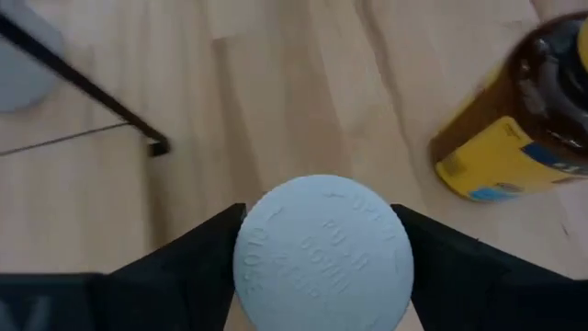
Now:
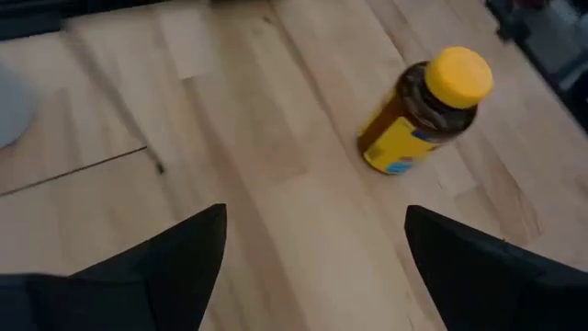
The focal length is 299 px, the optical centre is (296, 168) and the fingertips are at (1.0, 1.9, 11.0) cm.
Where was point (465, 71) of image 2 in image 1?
out of view
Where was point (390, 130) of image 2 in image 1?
[483, 136]
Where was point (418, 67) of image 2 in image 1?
[568, 23]
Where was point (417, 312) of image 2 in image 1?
out of view
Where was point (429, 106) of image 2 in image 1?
[575, 101]
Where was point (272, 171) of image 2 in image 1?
[300, 168]
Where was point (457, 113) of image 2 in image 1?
out of view
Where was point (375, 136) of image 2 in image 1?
[458, 143]
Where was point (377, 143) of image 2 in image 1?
[459, 153]
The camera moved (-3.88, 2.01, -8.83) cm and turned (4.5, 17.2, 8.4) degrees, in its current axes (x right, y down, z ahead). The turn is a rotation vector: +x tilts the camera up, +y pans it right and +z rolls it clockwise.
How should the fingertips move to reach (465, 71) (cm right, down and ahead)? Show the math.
Same point in image 1: out of view, so can't triangulate
Estimated depth ≈ 21.7 cm
Right of the camera ≈ 12.5 cm
Down from the camera ≈ -7.2 cm
Offset = (right, down, depth) - fingertips = (12.5, -7.2, 21.7) - (1.0, 1.9, 11.0) = (11.5, -9.1, 10.7) cm
Is that point where the fingertips would close? no
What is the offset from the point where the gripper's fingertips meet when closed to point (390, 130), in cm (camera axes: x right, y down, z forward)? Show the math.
Same point in image 1: (483, 136)
Lens distortion: small
Corrected for the turn = (483, 136) rotated by (-4.5, -17.2, -8.4) degrees = (371, 145)
Shift in x = 371 - 390 = -19 px
Pixels from centre = 371 - 296 = 75 px
Depth = (focal length · move right - pixels from centre · move ahead) / shift = (299 · (-3.88) - 75 · (-8.83)) / (-19) = (-1160.12 - (-662.25)) / (-19) = -497.87 / (-19) = 26.2 cm
Right of the camera = (x - centre x) · depth / focal length = (390 - 296) · 26.2 / 299 = 8.2 cm
Down from the camera = (y - centre y) · depth / focal length = (130 - 168) · 26.2 / 299 = -3.3 cm
Offset = (right, down, depth) - fingertips = (8.2, -3.3, 26.2) - (1.0, 1.9, 11.0) = (7.2, -5.2, 15.2) cm
Is that point where the fingertips would close? no
